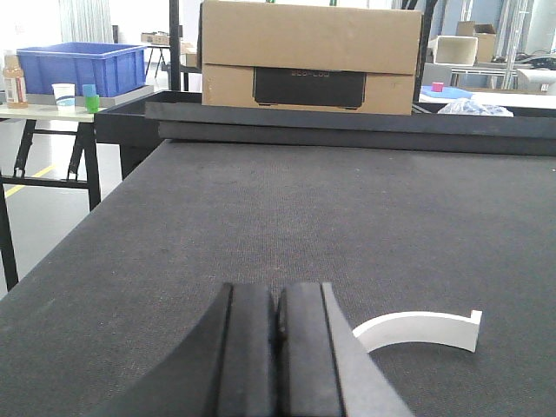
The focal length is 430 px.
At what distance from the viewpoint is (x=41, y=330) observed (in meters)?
0.347

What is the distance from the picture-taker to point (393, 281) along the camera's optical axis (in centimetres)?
43.8

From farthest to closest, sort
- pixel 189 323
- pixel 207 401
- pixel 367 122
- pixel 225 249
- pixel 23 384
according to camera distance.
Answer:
pixel 367 122 > pixel 225 249 > pixel 189 323 > pixel 23 384 > pixel 207 401

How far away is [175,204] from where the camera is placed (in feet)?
1.988

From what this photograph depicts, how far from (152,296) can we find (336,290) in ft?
0.570

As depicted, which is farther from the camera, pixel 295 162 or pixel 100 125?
pixel 100 125

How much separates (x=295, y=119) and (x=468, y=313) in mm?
601

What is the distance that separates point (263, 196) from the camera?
649mm

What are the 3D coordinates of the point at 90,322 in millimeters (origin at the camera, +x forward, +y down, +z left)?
(359, 110, 147)

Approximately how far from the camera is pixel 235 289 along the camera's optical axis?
10.5 centimetres

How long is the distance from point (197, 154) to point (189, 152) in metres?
0.018

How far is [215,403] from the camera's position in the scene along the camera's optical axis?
0.071 metres

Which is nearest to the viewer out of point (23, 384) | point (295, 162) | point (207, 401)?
point (207, 401)

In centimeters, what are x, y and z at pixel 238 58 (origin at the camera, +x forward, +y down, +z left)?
(90.9, -27.7, 6.3)

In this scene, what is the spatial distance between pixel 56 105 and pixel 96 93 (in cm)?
13.5

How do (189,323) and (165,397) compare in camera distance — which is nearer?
(165,397)

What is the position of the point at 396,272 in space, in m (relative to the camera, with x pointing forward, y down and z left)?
(0.456, 0.087, -0.135)

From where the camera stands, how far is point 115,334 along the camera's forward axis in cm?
34.6

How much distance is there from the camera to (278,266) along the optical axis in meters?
0.457

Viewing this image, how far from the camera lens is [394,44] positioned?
0.905 metres

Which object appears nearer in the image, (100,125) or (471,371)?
(471,371)

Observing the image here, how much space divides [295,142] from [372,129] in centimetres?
16.7

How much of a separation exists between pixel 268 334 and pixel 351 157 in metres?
0.811
